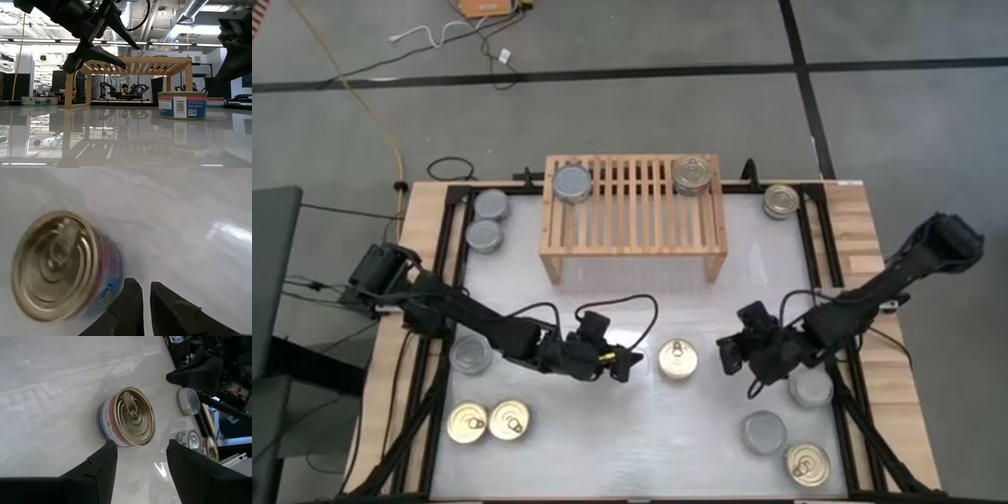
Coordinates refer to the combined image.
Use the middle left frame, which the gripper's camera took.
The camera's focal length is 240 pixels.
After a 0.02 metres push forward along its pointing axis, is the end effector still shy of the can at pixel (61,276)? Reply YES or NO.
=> YES
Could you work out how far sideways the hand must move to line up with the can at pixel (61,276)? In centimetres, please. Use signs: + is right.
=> -5.6
